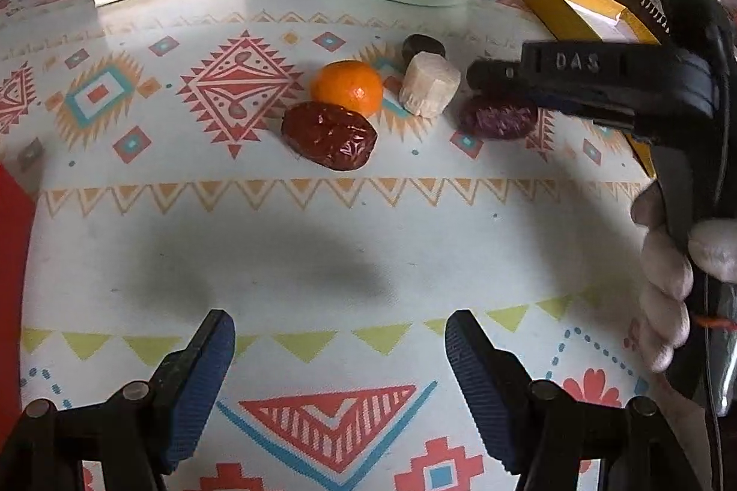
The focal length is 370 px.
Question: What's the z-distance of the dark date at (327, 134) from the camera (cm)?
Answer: The camera is 16 centimetres from the dark date at (327, 134).

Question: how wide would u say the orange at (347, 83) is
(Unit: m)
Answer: Something like 0.03 metres.

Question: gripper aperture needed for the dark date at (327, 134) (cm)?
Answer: Around 3 centimetres across.

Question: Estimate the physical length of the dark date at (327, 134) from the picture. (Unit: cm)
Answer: My estimate is 4 centimetres.

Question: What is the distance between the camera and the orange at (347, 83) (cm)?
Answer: Approximately 17 centimetres.

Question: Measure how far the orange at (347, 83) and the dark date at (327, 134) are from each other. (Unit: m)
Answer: About 0.03 metres apart.

